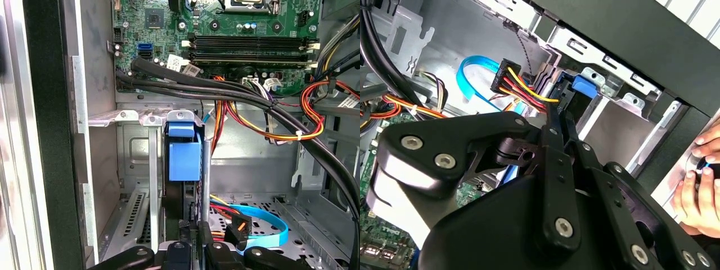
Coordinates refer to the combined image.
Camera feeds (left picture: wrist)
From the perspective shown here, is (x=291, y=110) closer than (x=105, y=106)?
No

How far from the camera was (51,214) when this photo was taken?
135 millimetres

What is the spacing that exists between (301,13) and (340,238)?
253mm

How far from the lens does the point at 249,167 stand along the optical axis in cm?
31.6

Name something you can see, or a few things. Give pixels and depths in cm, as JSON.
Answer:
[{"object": "grey metal bay walls", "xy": [153, 168], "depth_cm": 15.2}, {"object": "blue-railed silver disk", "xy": [184, 162], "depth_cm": 14.9}]

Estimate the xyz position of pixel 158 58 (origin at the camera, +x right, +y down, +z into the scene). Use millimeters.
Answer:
(-27, -96, 267)

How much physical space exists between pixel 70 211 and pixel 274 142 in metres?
0.217

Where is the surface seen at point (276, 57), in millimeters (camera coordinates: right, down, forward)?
(114, -96, 262)

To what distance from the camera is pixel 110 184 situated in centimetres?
25.7

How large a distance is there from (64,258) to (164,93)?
152mm

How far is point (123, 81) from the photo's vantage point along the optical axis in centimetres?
24.3

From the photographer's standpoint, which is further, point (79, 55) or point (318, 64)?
point (318, 64)

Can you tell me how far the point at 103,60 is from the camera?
9.31 inches

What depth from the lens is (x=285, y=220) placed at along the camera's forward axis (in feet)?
0.893

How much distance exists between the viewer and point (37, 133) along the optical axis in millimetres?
126

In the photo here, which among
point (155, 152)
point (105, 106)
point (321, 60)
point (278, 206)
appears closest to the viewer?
point (155, 152)

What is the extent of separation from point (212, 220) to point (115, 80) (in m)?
0.206

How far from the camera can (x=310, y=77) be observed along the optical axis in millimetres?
269
